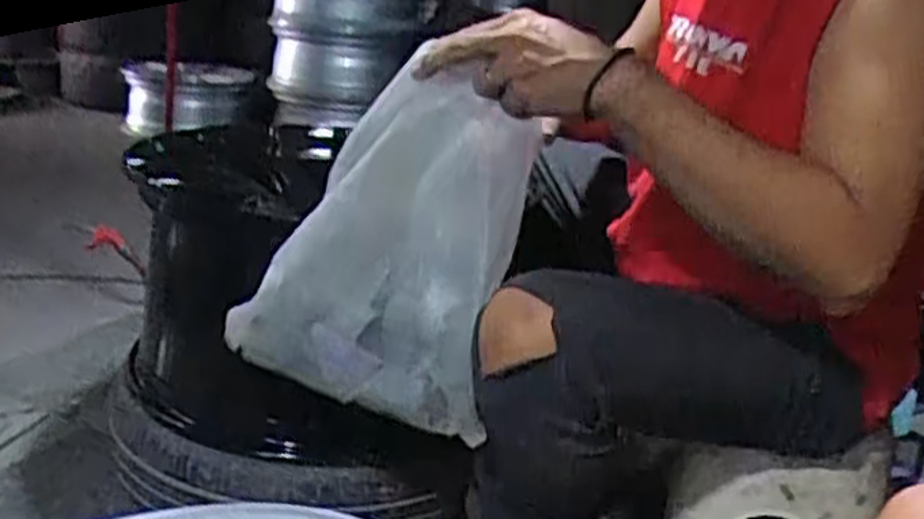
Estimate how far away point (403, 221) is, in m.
0.756
